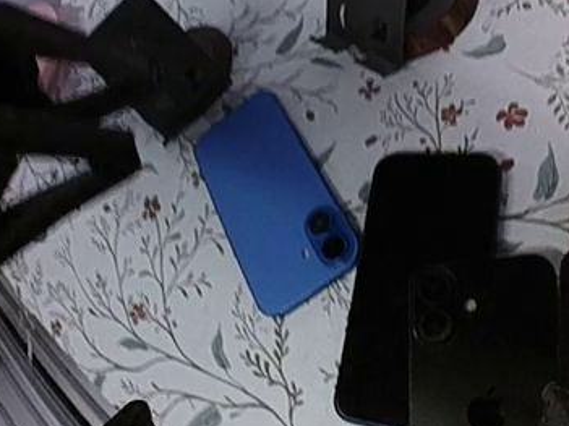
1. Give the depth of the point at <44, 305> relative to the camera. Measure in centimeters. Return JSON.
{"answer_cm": 42.6}
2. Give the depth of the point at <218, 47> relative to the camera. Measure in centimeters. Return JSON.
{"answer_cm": 41.0}
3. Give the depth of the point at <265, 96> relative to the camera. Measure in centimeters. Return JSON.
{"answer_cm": 36.9}
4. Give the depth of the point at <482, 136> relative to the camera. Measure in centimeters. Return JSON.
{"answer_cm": 28.6}
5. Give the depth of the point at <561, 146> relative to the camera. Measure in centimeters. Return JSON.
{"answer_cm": 26.0}
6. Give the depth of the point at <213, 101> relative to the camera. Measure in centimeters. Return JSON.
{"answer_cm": 39.6}
